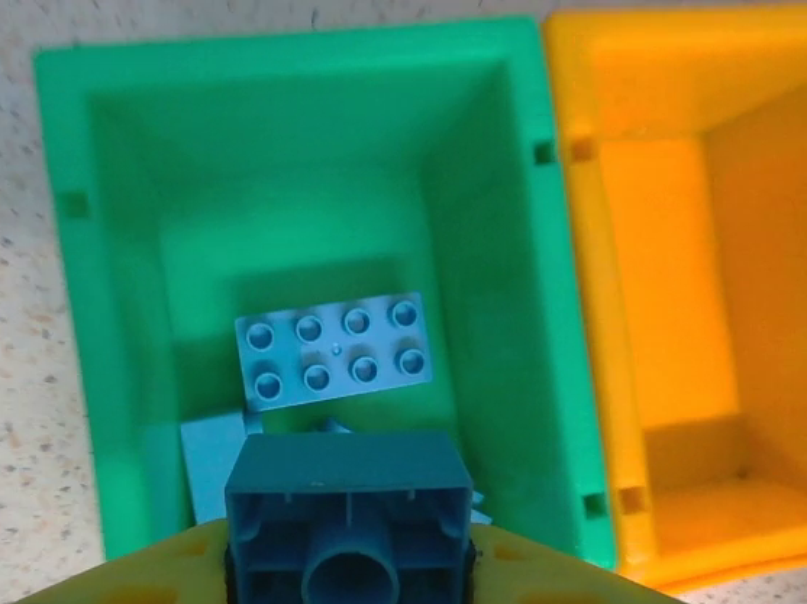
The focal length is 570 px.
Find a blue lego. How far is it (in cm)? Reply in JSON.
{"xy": [370, 506], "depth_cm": 7.7}
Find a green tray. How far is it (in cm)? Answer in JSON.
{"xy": [235, 177], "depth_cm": 19.6}
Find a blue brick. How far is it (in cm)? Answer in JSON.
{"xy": [213, 441], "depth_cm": 17.0}
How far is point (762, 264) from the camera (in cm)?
21.3
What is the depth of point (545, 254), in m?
0.140
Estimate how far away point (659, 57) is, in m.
0.152
